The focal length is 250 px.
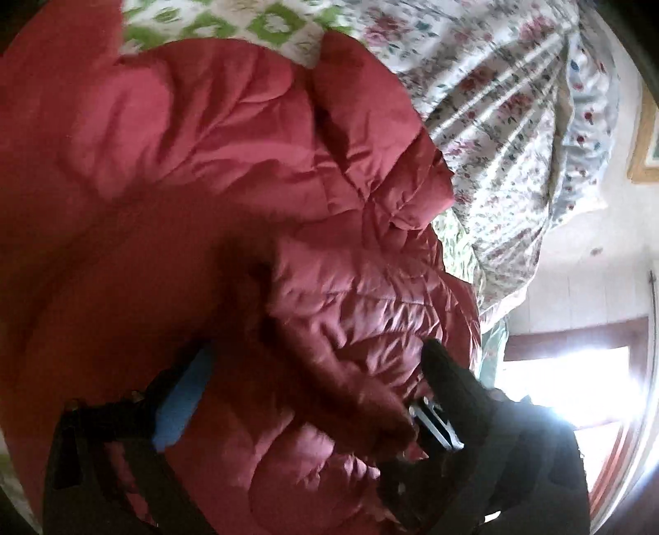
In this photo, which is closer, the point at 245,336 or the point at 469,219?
the point at 245,336

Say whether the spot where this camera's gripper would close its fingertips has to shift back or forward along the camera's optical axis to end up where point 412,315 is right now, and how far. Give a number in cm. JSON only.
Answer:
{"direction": "forward", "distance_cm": 3.9}

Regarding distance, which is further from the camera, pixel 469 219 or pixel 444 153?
pixel 469 219

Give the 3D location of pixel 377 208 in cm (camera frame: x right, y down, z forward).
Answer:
(6.3, -6.3, 25.6)

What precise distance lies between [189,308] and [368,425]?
0.318 ft

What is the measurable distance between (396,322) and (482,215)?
0.52 metres

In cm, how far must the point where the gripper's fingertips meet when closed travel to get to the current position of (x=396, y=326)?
5.8

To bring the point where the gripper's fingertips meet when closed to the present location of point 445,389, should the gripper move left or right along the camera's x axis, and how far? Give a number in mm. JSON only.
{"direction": "right", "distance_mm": 47}

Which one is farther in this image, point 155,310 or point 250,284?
point 250,284

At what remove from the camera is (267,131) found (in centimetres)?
13.7

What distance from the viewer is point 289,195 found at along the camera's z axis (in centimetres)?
15.3

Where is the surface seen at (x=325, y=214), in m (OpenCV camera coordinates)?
(0.006, -0.041, 0.186)

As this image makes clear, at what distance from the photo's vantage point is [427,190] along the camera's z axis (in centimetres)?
27.4

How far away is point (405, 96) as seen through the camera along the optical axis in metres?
0.19

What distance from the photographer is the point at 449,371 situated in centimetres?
7.6

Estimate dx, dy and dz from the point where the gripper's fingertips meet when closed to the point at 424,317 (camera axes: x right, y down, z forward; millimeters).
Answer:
(85, 3, 54)

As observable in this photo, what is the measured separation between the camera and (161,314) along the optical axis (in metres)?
0.09

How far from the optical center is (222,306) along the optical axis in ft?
0.37

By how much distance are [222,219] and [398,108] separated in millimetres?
190

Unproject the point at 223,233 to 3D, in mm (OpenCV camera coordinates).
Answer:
(-44, -17, 114)

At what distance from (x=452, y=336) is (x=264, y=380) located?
192mm

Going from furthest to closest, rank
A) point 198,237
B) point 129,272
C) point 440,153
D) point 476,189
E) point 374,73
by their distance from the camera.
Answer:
point 476,189, point 440,153, point 374,73, point 198,237, point 129,272

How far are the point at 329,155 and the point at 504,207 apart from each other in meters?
0.53

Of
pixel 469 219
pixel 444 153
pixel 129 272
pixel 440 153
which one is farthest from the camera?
pixel 469 219

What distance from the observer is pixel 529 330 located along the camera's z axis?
1.37m

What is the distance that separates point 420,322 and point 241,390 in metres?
0.14

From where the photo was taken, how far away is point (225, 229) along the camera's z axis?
11.5 centimetres
